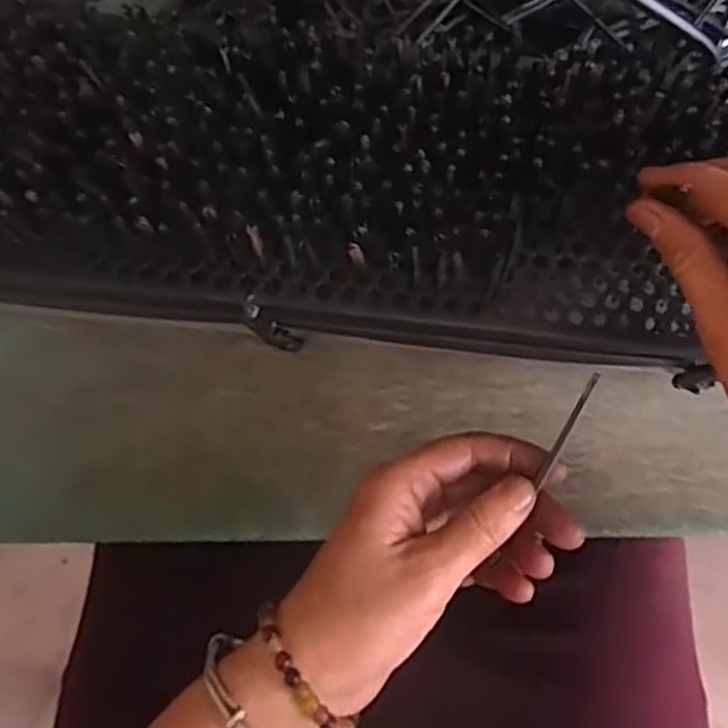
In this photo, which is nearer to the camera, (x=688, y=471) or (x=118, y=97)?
(x=118, y=97)

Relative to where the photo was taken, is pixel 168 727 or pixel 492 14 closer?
pixel 168 727

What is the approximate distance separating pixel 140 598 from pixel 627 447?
1.082 feet

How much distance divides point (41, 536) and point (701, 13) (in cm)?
47.0

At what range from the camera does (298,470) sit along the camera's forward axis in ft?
1.337

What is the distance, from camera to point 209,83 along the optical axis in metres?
0.312

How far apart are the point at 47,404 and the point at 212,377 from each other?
92 millimetres

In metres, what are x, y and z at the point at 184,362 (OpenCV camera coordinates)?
(-0.098, -0.003, 0.420)

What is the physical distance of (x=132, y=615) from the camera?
0.515 meters

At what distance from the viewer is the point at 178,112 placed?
0.314 m

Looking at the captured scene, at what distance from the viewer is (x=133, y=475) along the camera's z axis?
0.418 meters

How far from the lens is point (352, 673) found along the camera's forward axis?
0.933ft

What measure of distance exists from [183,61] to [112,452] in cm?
21.5

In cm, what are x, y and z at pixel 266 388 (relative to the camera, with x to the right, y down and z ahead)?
(-5.2, 1.1, 41.3)

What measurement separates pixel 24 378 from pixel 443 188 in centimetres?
27.2

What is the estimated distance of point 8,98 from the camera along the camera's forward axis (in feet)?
1.069

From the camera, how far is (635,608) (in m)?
0.436

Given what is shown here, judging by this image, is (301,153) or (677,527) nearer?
(301,153)

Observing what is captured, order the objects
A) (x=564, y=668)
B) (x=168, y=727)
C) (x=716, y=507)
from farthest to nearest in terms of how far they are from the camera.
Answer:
(x=564, y=668) > (x=716, y=507) > (x=168, y=727)

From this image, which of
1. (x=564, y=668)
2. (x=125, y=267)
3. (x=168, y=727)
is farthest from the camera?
(x=564, y=668)

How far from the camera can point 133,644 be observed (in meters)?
0.515

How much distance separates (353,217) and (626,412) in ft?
0.641

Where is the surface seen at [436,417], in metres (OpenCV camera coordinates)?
(0.041, 0.028, 0.402)
